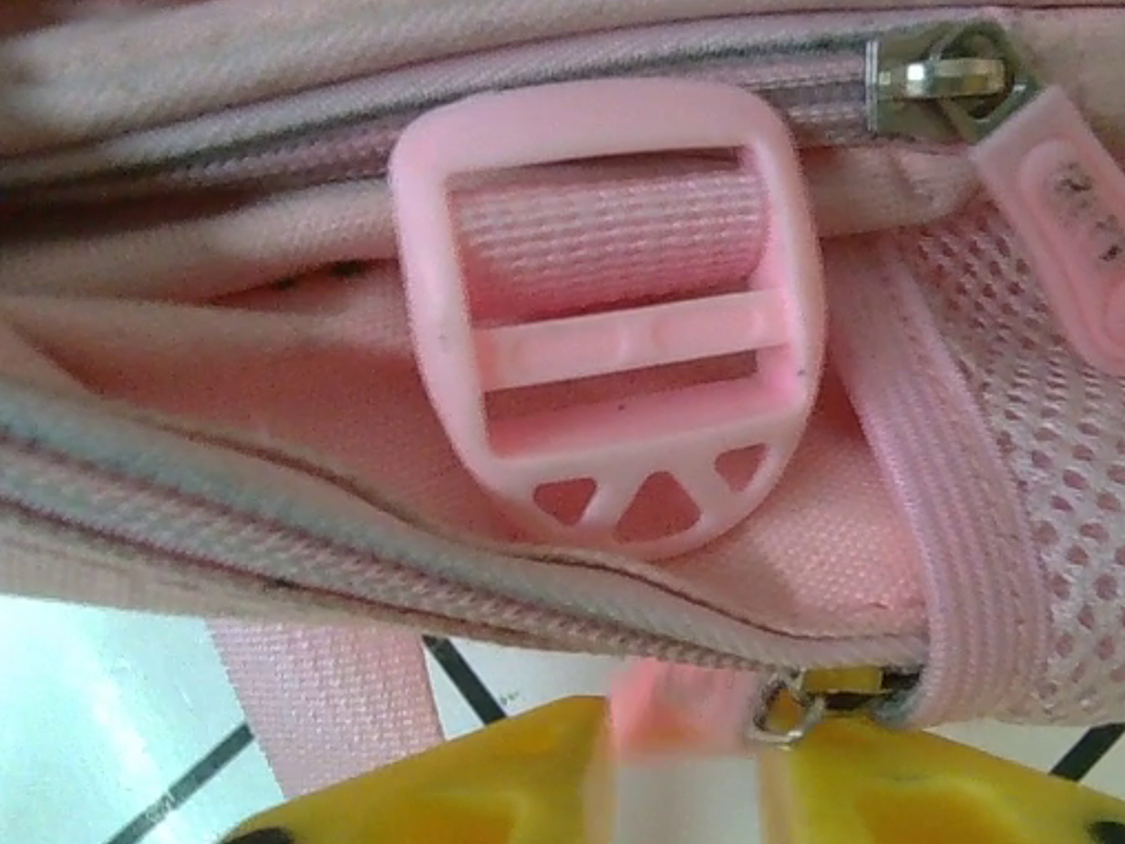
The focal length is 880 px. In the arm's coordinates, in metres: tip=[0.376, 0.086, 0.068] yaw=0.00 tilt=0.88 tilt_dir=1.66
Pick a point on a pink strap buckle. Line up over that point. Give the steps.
Pink strap buckle: pixel (610, 317)
Spot straight below the gripper: (717, 758)
Gap right in the image ≈ -0.001 m
Gap up in the image ≈ 0.028 m
Image right, in the arm's axes = (cos(yaw), sin(yaw)) = (cos(0.00), sin(0.00)) = (1.000, 0.000)
Image up, in the arm's axes = (-sin(yaw), cos(yaw)) = (0.000, 1.000)
Move = gap right × image right + gap up × image up = -0.001 × (1.000, 0.000) + 0.028 × (0.000, 1.000) = (-0.001, 0.028) m
New position = tip + move = (0.376, 0.086) + (-0.001, 0.028) = (0.375, 0.114) m
Distance to move = √((-0.001)² + 0.028²) = 0.028 m
Lined up before moving (within 0.02 m)? 0.028 ≥ 0.02, so no
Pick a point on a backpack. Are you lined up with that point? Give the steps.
Backpack: pixel (1108, 475)
Spot straight below the gripper: (717, 758)
Gap right in the image ≈ 0.039 m
Gap up in the image ≈ 0.019 m
Image right, in the arm's axes = (cos(yaw), sin(yaw)) = (cos(0.00), sin(0.00)) = (1.000, 0.000)
Image up, in the arm's axes = (-sin(yaw), cos(yaw)) = (0.000, 1.000)
Move = gap right × image right + gap up × image up = 0.039 × (1.000, 0.000) + 0.019 × (0.000, 1.000) = (0.039, 0.019) m
New position = tip + move = (0.376, 0.086) + (0.039, 0.019) = (0.415, 0.105) m
Distance to move = √(0.039² + 0.019²) = 0.043 m
Lined up (within 0.02 m)? 0.043 ≥ 0.02, so no
